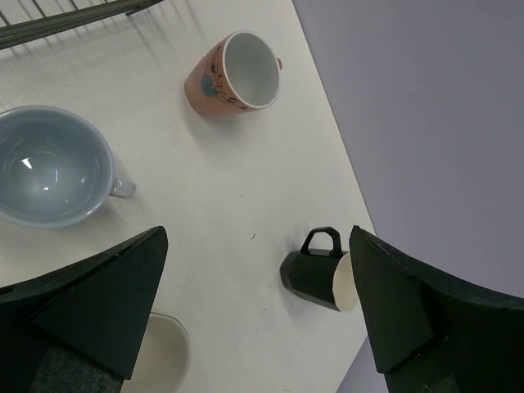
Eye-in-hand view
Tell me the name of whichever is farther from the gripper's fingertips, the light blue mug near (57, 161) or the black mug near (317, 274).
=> black mug
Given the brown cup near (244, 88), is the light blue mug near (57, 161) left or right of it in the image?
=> left
